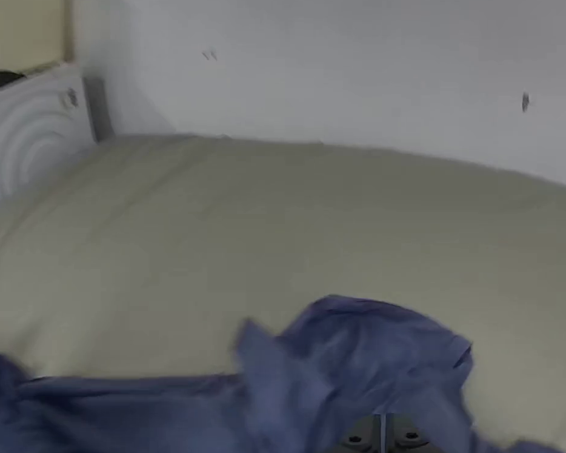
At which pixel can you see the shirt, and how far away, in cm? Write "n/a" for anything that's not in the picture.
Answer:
177,436, 27 cm
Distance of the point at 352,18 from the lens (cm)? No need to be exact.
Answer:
Close to 84 cm.
